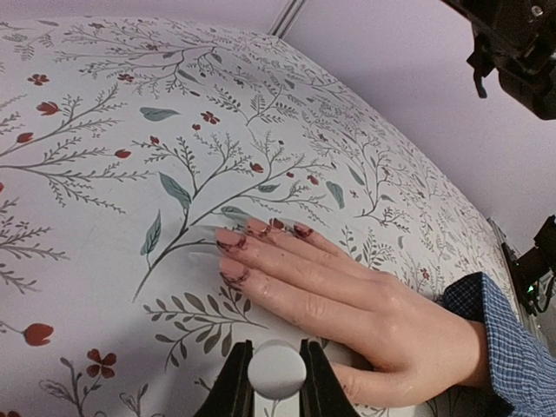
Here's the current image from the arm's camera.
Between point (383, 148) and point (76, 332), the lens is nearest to point (76, 332).
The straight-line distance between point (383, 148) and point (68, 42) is 437 mm.
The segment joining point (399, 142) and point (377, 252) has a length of 378 mm.
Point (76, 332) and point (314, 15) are 789 mm apart.
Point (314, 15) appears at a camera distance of 645 mm.
